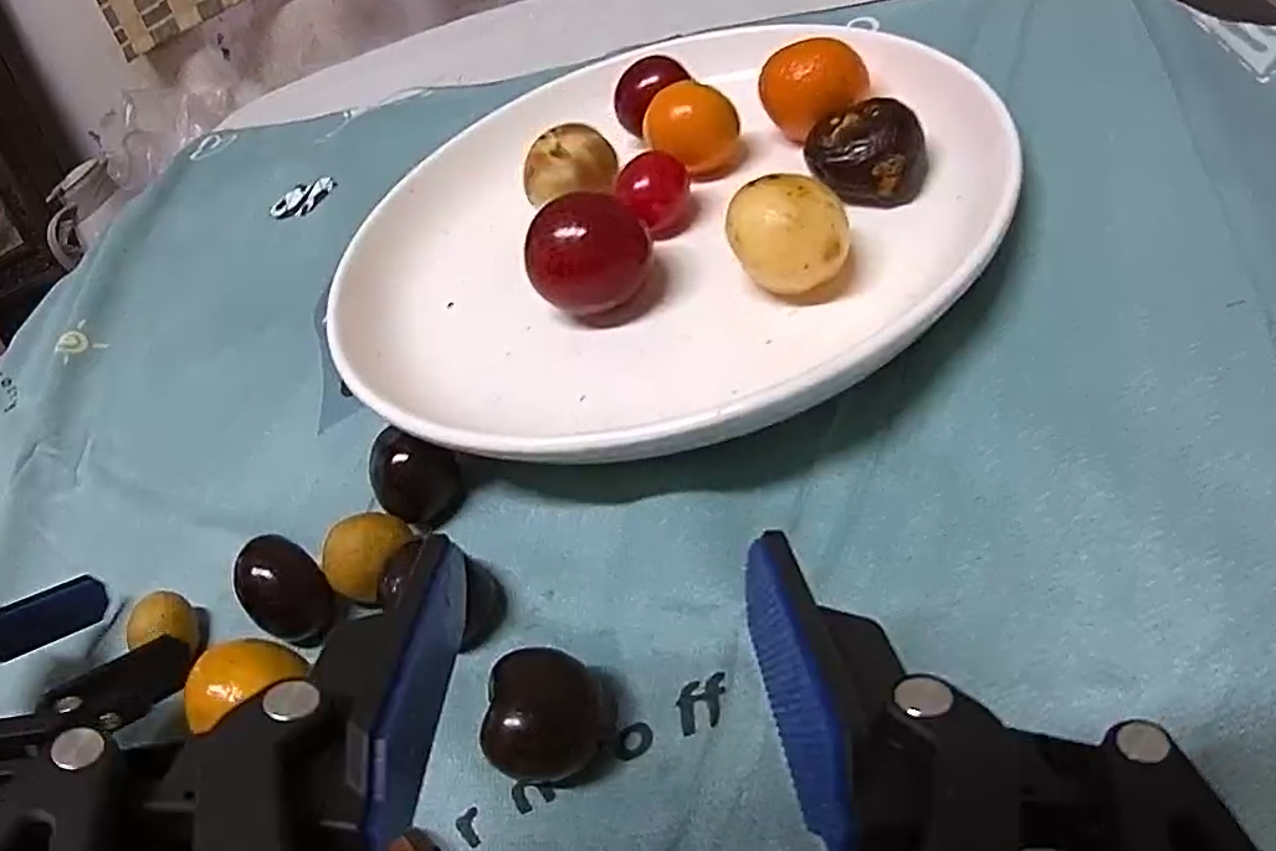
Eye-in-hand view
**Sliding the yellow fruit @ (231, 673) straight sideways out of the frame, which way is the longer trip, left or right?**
right

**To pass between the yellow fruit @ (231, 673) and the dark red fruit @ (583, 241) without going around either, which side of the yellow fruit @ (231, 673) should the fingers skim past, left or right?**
right

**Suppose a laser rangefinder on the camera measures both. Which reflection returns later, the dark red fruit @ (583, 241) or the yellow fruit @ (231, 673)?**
the dark red fruit

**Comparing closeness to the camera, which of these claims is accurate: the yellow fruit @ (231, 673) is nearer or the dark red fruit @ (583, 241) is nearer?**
the yellow fruit is nearer

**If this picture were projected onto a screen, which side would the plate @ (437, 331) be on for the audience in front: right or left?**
left

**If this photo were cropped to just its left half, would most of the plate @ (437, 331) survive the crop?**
yes

